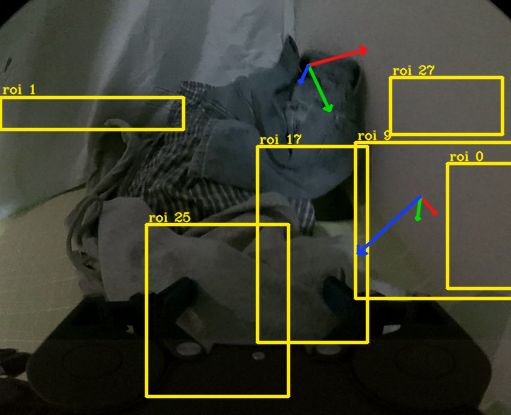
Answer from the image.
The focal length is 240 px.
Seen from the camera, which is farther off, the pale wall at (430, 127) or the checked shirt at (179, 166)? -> The checked shirt.
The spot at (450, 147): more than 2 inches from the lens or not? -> Yes.
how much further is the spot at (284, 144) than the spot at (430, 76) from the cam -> About 3.9 inches.
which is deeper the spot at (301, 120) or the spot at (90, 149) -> The spot at (90, 149).
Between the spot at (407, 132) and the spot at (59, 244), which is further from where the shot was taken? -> The spot at (59, 244).
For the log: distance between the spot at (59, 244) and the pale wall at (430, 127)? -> About 20.0 inches.
